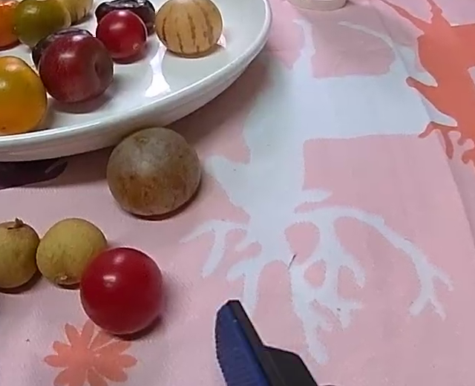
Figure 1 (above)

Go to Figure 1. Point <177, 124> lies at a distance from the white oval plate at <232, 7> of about 11 centimetres.
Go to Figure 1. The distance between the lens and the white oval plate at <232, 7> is 30 centimetres.
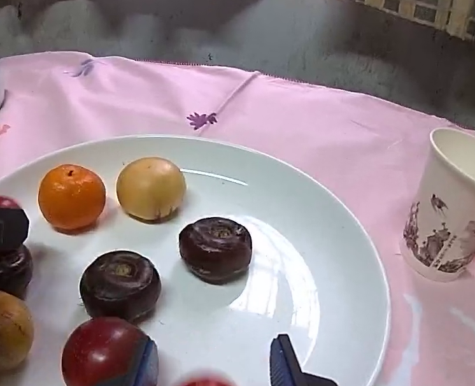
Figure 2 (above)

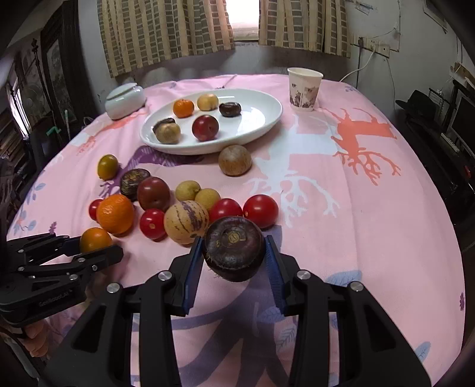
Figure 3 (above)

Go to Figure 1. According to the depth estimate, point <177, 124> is 24 centimetres from the camera.
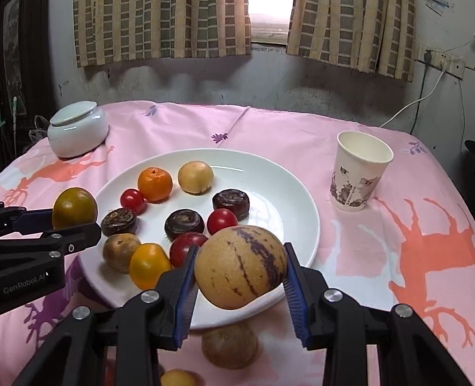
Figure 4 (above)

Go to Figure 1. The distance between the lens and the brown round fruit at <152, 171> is 18 centimetres.
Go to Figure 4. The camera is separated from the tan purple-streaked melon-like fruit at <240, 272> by 9 centimetres.
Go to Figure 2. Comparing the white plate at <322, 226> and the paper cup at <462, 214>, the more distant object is the white plate.
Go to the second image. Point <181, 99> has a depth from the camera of 41 centimetres.
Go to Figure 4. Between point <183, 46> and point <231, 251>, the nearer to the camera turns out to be point <231, 251>.
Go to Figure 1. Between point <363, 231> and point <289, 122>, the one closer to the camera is point <363, 231>.
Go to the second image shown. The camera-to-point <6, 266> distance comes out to 18 centimetres.
